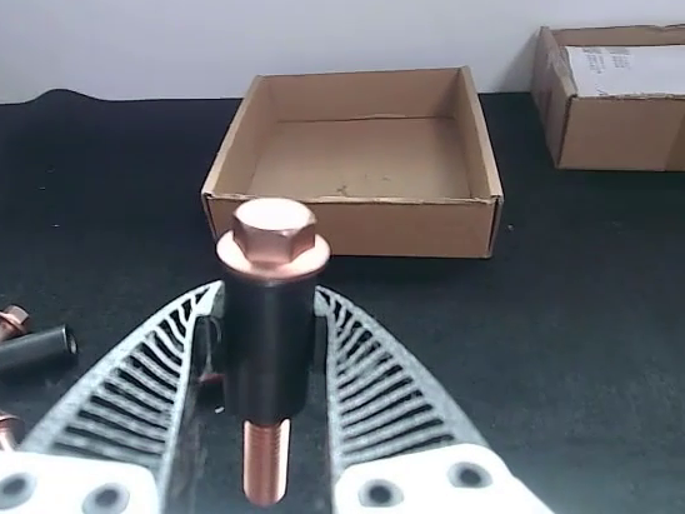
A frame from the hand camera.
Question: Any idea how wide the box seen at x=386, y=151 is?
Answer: 14.9 centimetres

